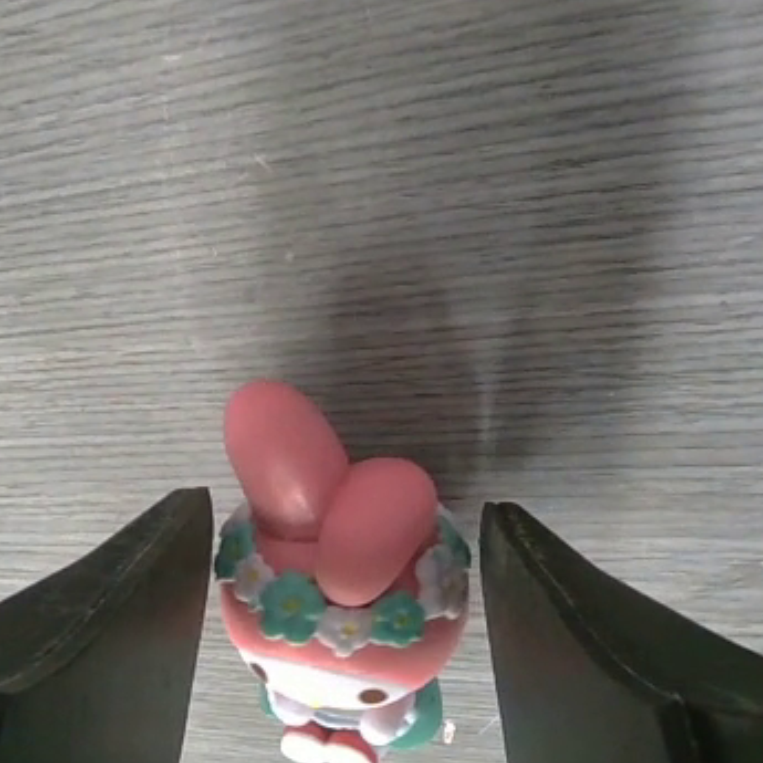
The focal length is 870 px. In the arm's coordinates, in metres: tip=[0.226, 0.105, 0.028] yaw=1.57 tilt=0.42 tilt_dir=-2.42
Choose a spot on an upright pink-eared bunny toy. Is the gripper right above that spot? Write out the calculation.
Upright pink-eared bunny toy: at (321, 520)
Going straight down, the gripper lands at: (341, 512)
Gap right in the picture ≈ 0.002 m
Gap up in the picture ≈ 0.013 m
Picture right, in the arm's axes = (cos(yaw), sin(yaw)) = (cos(1.57), sin(1.57)) = (0.001, 1.000)
Picture up, in the arm's axes = (-sin(yaw), cos(yaw)) = (-1.000, 0.001)
Move = gap right × picture right + gap up × picture up = 0.002 × (0.001, 1.000) + 0.013 × (-1.000, 0.001) = (-0.013, 0.002) m
Goal = tip + move = (0.226, 0.105) + (-0.013, 0.002) = (0.213, 0.107) m
Distance to move = √((-0.013)² + 0.002²) = 0.013 m
Lined up (within 0.02 m)? 0.013 < 0.02, so yes
